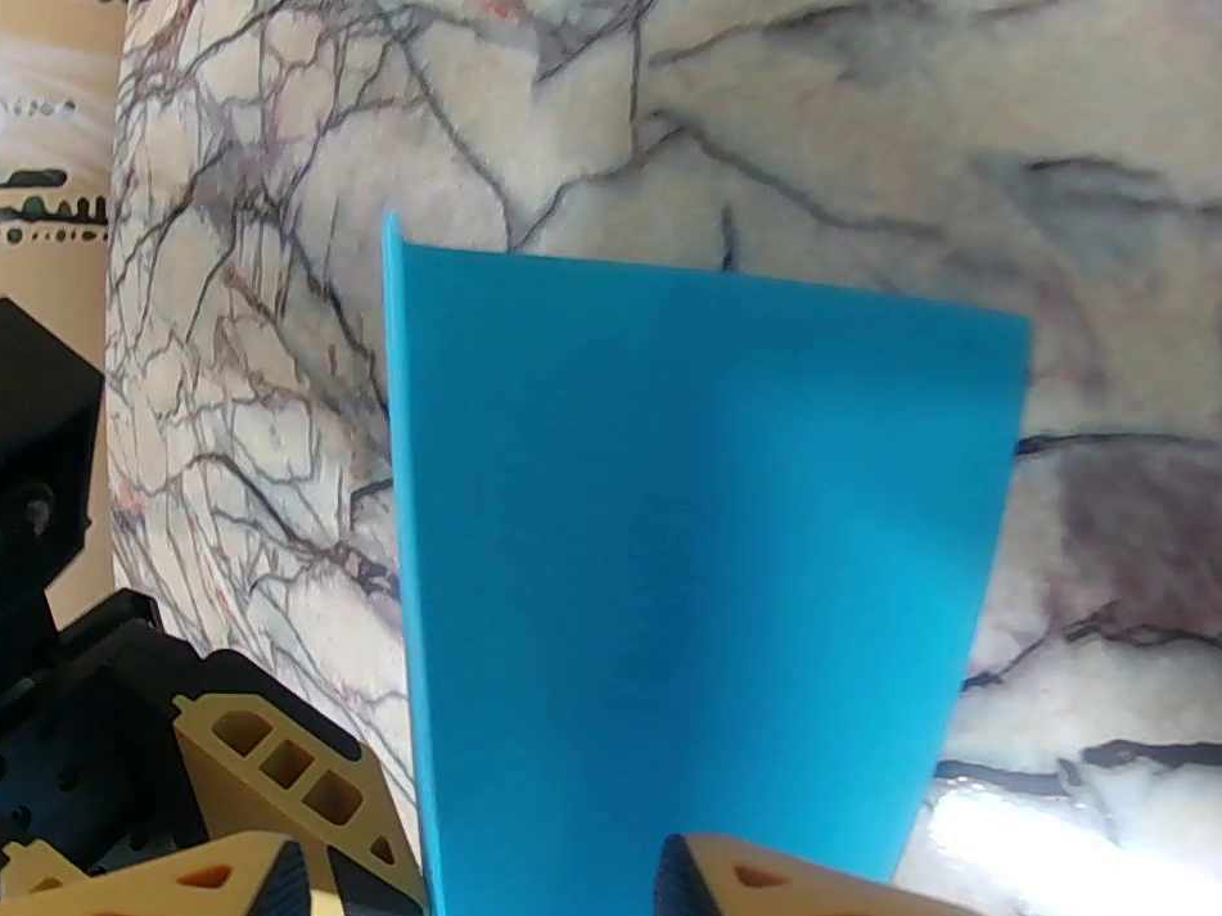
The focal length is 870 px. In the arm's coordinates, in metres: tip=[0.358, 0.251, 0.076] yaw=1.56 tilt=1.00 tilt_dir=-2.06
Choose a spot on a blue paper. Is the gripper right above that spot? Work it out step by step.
Blue paper: pixel (798, 456)
Where the gripper would land: (844, 708)
Gap right in the picture: about -0.010 m
Gap up in the picture: about 0.042 m
Picture right, in the arm's axes = (cos(yaw), sin(yaw)) = (cos(1.56), sin(1.56)) = (0.011, 1.000)
Picture up, in the arm's axes = (-sin(yaw), cos(yaw)) = (-1.000, 0.011)
Move = gap right * picture right + gap up * picture up = -0.010 * (0.011, 1.000) + 0.042 * (-1.000, 0.011) = (-0.042, -0.010) m
New position = tip + move = (0.358, 0.251) + (-0.042, -0.010) = (0.316, 0.241) m
Distance to move = sqrt((-0.042)^2 + (-0.010)^2) = 0.043 m
Lined up (within 0.02 m)? 0.043 >= 0.02, so no
